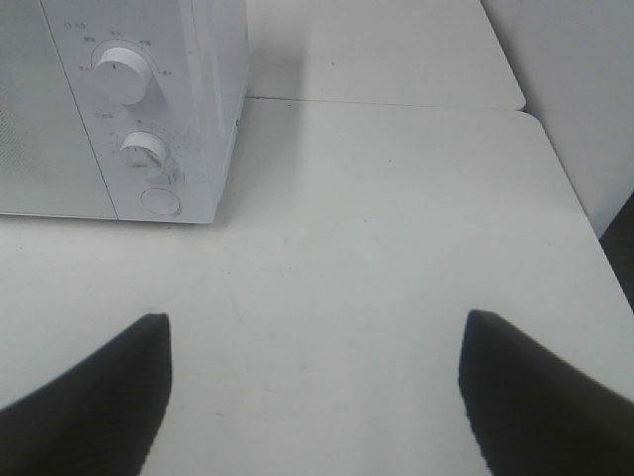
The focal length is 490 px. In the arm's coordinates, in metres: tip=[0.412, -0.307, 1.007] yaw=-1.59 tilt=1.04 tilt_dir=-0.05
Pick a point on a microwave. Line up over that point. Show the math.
Microwave: at (122, 91)
Spot straight below the gripper: below the picture
Offset right in the picture ≈ -0.129 m
Offset up in the picture ≈ 0.246 m
Picture right, in the arm's axes = (cos(yaw), sin(yaw)) = (cos(-1.59), sin(-1.59)) = (-0.019, -1.000)
Picture up, in the arm's axes = (-sin(yaw), cos(yaw)) = (1.000, -0.019)
Move = offset right × picture right + offset up × picture up = -0.129 × (-0.019, -1.000) + 0.246 × (1.000, -0.019) = (0.248, 0.124) m
Goal = tip + move = (0.412, -0.307) + (0.248, 0.124) = (0.660, -0.183) m
Distance to move = √(0.248² + 0.124²) = 0.277 m
Already lined up (within 0.02 m)? 0.277 ≥ 0.02, so no
